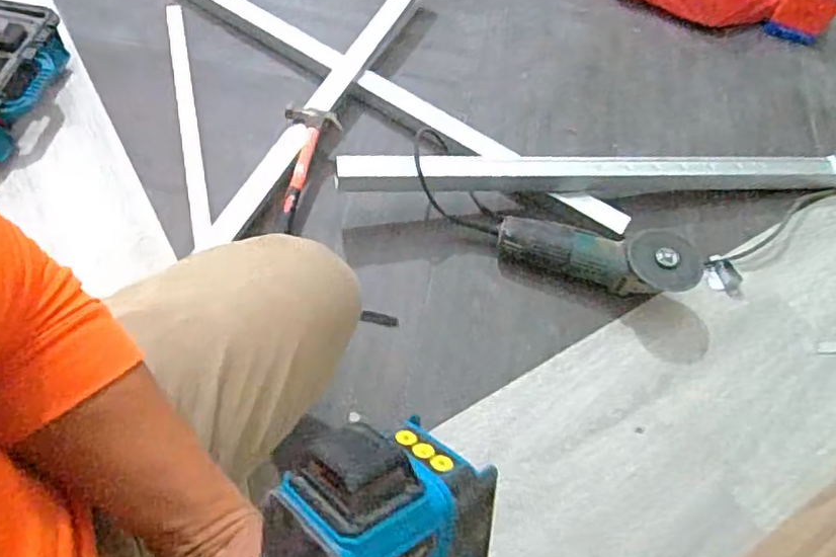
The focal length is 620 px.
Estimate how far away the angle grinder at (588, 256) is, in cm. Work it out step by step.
Edge pixels: (496, 247), (704, 266)
Real size ≈ 30.4 cm
Size in the image = sqrt((704 - 496)^2 + (266 - 247)^2) = 209 px
Distance from the camera = focal length * real size / size in the image = 620 * 30.4 / 209 = 90.2 cm
